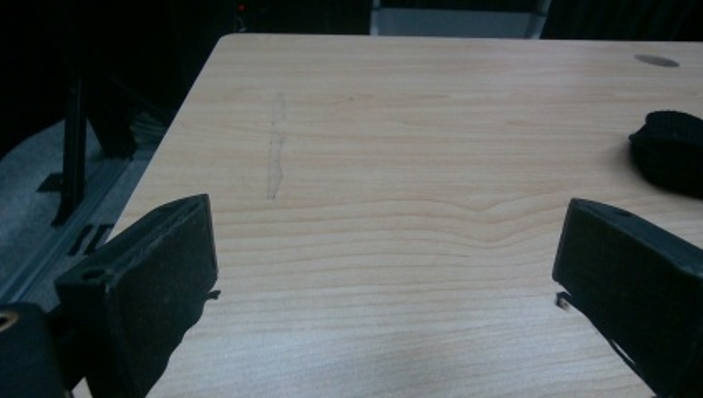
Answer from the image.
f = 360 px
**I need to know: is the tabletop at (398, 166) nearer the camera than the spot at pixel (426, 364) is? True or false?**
false

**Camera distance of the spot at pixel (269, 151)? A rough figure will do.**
25 cm.

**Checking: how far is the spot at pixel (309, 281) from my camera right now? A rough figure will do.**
The camera is 17 cm from the spot at pixel (309, 281).

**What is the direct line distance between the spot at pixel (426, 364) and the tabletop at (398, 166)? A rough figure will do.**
Roughly 13 cm.

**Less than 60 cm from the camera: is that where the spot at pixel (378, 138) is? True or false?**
true

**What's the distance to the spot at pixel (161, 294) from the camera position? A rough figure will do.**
Close to 7 cm.

